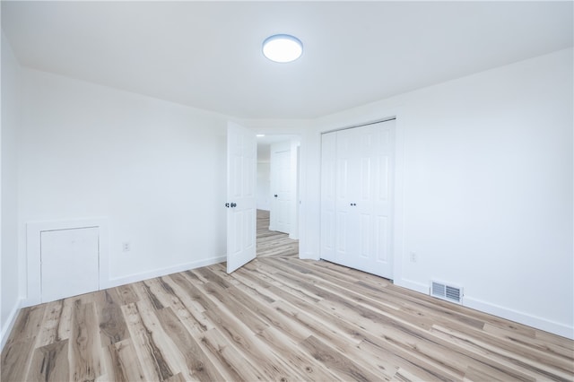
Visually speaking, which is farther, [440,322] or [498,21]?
[440,322]

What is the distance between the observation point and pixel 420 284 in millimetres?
2611

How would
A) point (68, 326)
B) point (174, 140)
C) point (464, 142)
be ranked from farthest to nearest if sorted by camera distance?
point (174, 140) → point (464, 142) → point (68, 326)

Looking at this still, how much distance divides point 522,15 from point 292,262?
135 inches

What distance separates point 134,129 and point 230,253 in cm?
195

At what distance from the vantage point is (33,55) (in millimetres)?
1980

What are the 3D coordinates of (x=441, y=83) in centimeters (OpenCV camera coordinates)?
(165, -114, 245)

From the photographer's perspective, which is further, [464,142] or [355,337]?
[464,142]

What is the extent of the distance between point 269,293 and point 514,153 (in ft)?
8.92

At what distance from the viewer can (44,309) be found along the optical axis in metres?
2.16

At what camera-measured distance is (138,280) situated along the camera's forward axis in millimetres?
2811

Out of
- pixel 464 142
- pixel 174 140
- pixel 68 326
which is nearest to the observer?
pixel 68 326

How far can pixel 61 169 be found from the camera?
2375mm

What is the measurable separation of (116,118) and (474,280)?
422 cm

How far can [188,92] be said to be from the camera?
2.74 m

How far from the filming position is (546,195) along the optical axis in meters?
1.92

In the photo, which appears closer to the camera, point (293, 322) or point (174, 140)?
point (293, 322)

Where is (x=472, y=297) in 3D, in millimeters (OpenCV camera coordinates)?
(1830, 1050, 2271)

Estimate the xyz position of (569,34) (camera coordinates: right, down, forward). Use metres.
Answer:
(2.06, -1.14, 1.67)

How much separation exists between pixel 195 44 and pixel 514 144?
2869 millimetres

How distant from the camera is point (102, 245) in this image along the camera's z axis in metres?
2.60

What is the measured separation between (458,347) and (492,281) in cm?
86

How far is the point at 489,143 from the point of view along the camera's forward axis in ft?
7.16
